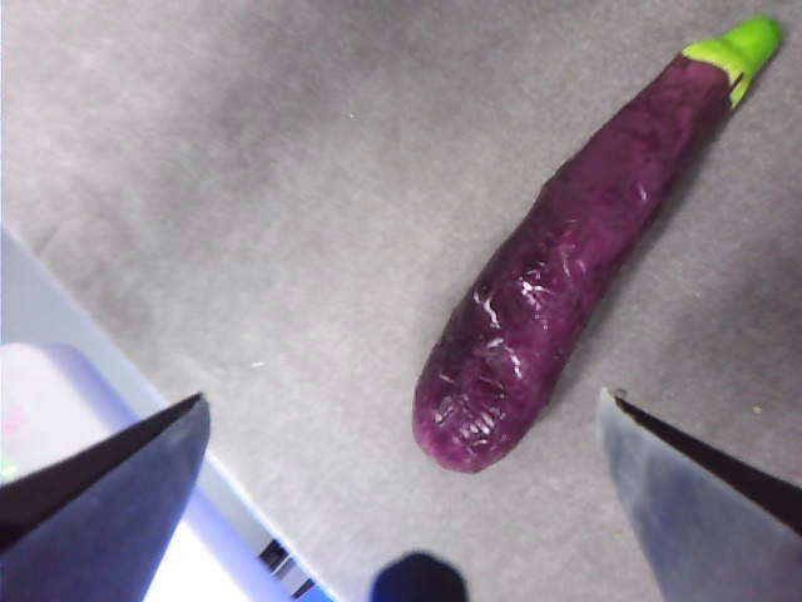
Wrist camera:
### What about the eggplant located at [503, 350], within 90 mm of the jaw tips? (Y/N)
Y

